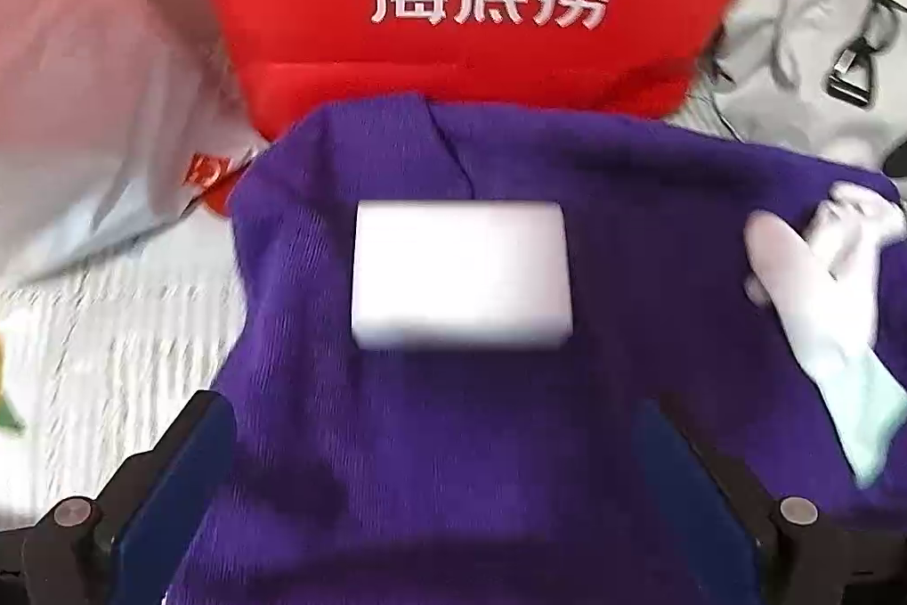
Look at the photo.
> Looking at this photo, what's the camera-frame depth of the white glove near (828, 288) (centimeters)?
19.1 cm from the camera.
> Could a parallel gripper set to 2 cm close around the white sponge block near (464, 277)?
no
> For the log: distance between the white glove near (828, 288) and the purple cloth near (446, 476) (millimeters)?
About 178 mm, straight-line.
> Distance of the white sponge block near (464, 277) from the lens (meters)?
About 0.199 m.
